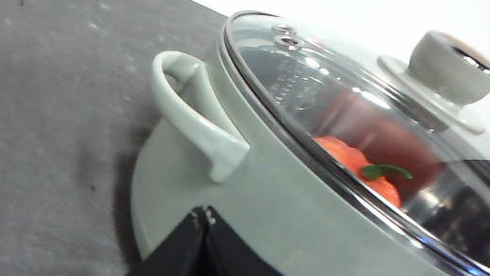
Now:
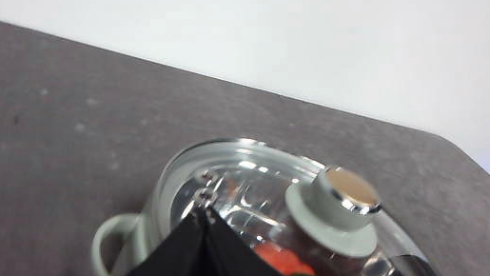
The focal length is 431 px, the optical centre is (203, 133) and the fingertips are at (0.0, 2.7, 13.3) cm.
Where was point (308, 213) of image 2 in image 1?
[412, 76]
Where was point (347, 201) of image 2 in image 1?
[469, 58]
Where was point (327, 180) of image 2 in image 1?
[440, 36]
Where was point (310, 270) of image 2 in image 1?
[383, 162]
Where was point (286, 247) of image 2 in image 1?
[352, 145]
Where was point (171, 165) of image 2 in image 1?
[233, 22]
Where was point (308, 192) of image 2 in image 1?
[415, 49]
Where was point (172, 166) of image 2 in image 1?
[234, 23]
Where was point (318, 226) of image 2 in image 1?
[426, 89]
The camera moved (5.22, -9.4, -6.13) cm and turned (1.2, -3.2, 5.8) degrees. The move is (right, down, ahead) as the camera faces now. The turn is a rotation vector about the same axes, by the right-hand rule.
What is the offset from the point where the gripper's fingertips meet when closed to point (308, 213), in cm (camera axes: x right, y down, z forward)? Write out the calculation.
In image 1: (412, 76)
Lens distortion: small
With the camera's turn undone = (412, 76) rotated by (-1.2, 3.2, -5.8) degrees = (435, 61)
Disparity in y = 61 - 213 = -152 px
Pixels from centre = 61 - 133 = -72 px
Depth = (focal length × move down - pixels from centre × move ahead) / disparity = (431 × (-9.4) - (-72) × (-6.13)) / (-152) = (-4051.4 - 441.36) / (-152) = -4492.76 / (-152) = 29.6 cm
Right of the camera = (x - centre x) × depth / focal length = (308 - 203) × 29.6 / 431 = 7.2 cm
Down from the camera = (y - centre y) × depth / focal length = (213 - 133) × 29.6 / 431 = 5.5 cm
From the fingertips = (right, down, depth) - fingertips = (7.2, 5.5, 29.6) - (0.0, 2.7, 13.3) = (7.2, 2.8, 16.3) cm
Between the fingers? no
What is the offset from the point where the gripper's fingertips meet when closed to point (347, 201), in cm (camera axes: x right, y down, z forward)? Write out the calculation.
In image 1: (469, 58)
Lens distortion: small
With the camera's turn undone = (469, 58) rotated by (-1.2, 3.2, -5.8) degrees = (493, 36)
Disparity in y = 36 - 201 = -165 px
Pixels from centre = 36 - 133 = -97 px
Depth = (focal length × move down - pixels from centre × move ahead) / disparity = (431 × (-9.4) - (-97) × (-6.13)) / (-165) = (-4051.4 - 594.61) / (-165) = -4646.01 / (-165) = 28.2 cm
Right of the camera = (x - centre x) × depth / focal length = (347 - 203) × 28.2 / 431 = 9.4 cm
Down from the camera = (y - centre y) × depth / focal length = (201 - 133) × 28.2 / 431 = 4.4 cm
From the fingertips = (right, down, depth) - fingertips = (9.4, 4.4, 28.2) - (0.0, 2.7, 13.3) = (9.4, 1.7, 14.9) cm
Between the fingers? no
